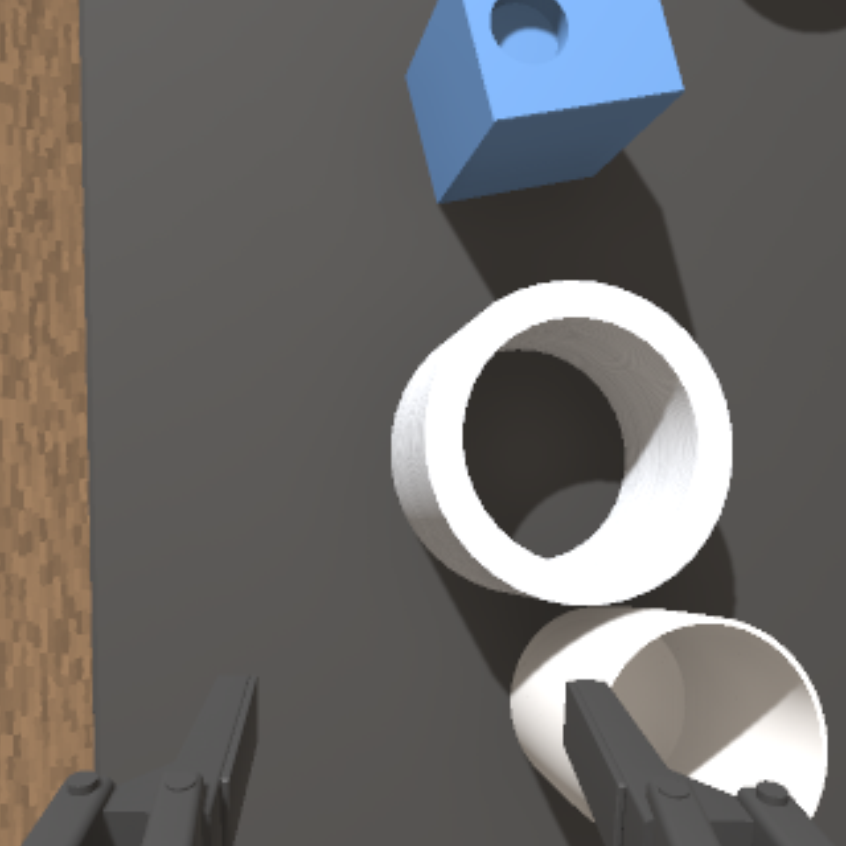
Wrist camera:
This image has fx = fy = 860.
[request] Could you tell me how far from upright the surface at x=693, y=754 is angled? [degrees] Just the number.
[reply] 4
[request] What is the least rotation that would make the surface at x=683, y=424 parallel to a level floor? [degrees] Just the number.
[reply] 89
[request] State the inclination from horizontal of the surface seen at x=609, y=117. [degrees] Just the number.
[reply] 90
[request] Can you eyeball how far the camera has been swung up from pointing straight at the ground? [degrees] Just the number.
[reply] 16
